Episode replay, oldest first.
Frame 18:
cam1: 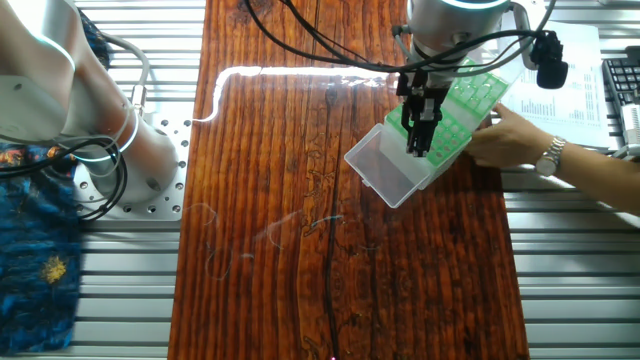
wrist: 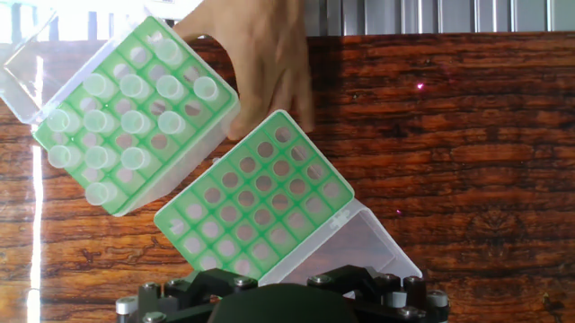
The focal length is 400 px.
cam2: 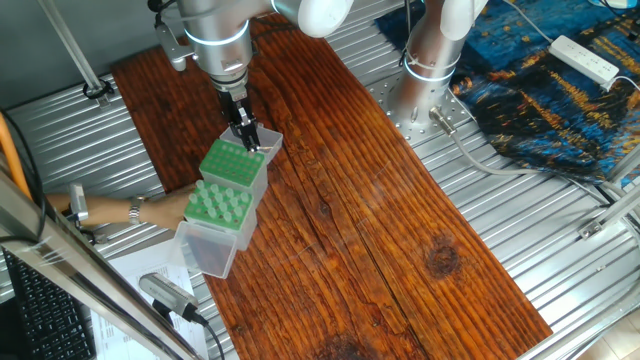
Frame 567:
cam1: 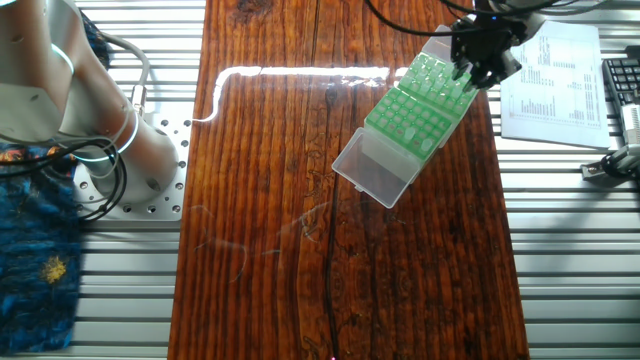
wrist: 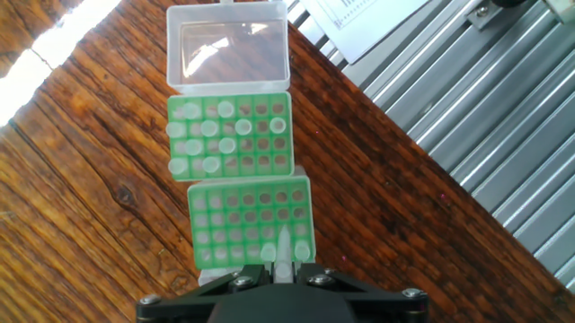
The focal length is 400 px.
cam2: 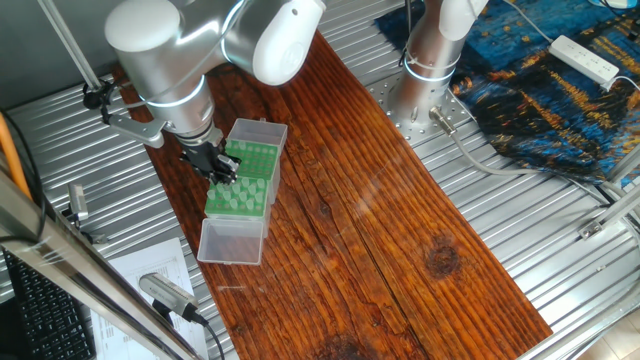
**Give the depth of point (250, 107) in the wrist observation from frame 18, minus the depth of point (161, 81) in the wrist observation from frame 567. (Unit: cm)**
-20 cm

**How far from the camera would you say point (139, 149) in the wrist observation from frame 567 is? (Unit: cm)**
Approx. 55 cm

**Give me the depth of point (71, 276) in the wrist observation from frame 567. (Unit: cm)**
Approx. 56 cm

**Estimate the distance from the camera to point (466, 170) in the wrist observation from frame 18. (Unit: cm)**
Approx. 43 cm

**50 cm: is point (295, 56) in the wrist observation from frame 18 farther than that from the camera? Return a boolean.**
False

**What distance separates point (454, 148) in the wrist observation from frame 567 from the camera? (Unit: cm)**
Approx. 54 cm

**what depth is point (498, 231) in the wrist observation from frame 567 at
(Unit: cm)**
Approx. 54 cm

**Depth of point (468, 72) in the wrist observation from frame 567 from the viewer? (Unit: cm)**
Approx. 53 cm

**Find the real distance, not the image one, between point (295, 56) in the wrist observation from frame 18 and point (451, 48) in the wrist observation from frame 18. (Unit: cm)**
Approx. 18 cm

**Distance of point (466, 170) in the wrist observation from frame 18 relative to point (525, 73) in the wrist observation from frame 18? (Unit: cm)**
Approx. 12 cm

